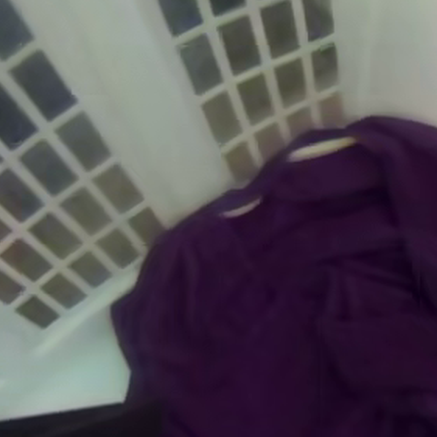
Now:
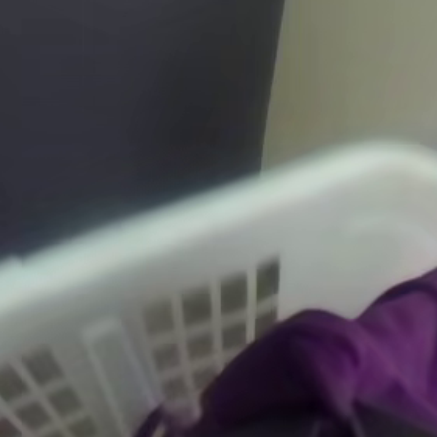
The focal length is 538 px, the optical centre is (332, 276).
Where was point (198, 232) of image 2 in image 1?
out of view
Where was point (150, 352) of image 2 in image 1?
out of view
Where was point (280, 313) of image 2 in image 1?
out of view
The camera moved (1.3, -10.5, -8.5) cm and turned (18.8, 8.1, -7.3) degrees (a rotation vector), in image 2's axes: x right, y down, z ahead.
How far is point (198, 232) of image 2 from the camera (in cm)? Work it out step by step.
Same point in image 1: out of view, so can't triangulate
Depth ≈ 24.6 cm
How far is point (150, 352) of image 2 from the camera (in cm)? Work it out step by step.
Same point in image 1: out of view, so can't triangulate
Depth ≈ 27.9 cm
